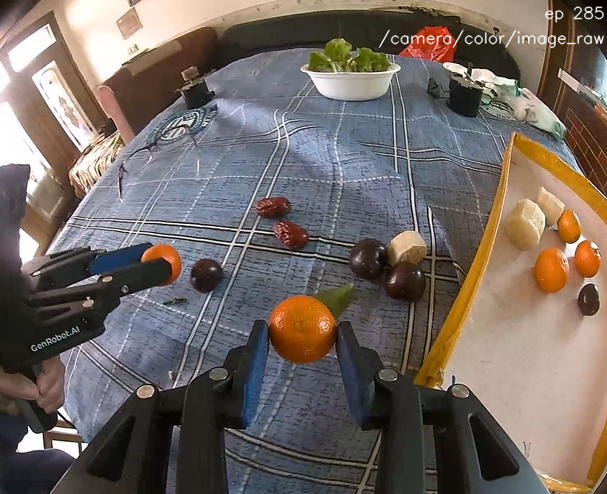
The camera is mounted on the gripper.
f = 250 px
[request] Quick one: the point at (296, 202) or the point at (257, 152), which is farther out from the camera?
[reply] point at (257, 152)
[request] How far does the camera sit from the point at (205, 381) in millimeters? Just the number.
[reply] 69
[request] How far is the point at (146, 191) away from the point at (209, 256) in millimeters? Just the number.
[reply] 179
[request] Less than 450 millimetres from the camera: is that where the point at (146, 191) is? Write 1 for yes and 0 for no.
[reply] 1
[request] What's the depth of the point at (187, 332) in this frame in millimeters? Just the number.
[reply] 172
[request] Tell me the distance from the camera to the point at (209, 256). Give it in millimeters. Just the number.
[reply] 211
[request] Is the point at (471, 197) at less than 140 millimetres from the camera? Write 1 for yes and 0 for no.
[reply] 0
